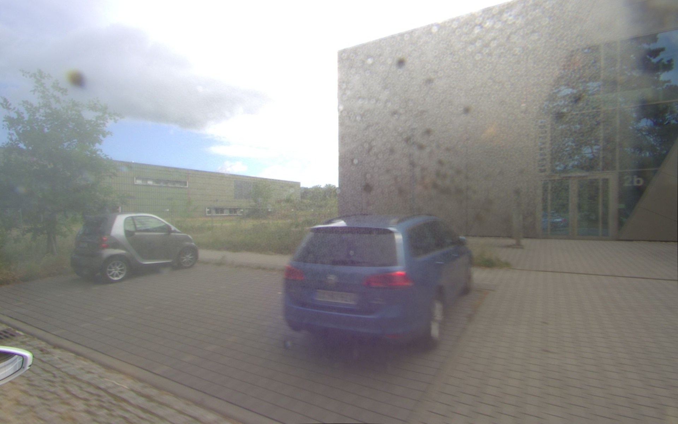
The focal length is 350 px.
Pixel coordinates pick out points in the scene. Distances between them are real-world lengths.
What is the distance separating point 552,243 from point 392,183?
7677 mm

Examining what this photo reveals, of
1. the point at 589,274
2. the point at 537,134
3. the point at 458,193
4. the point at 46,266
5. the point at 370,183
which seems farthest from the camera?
the point at 370,183

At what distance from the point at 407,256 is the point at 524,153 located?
13.8 metres

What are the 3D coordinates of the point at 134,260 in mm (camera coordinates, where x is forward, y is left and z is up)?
(8341, 4923, -969)

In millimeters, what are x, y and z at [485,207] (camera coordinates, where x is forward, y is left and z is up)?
(15648, -6571, 450)

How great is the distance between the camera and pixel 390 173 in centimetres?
1796

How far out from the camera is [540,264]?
8.89 meters

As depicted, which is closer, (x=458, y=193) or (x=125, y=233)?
(x=125, y=233)

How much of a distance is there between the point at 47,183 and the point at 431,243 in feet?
36.0

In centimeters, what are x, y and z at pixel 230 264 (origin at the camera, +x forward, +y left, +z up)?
(987, 311, -124)

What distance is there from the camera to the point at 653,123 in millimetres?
30945

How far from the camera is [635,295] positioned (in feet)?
19.1

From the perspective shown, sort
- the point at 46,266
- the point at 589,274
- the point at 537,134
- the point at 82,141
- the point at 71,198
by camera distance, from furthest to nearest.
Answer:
1. the point at 537,134
2. the point at 82,141
3. the point at 71,198
4. the point at 46,266
5. the point at 589,274

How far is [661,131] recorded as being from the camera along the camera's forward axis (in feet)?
99.9

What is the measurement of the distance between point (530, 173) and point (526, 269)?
7970 mm

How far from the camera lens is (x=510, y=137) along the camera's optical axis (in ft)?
49.5

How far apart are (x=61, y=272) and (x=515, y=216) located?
51.2ft

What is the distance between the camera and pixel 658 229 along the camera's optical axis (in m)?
12.6

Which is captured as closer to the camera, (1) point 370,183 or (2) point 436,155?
(2) point 436,155

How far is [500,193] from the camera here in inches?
604

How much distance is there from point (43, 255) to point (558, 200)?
58.4 ft

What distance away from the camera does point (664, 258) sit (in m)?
9.39
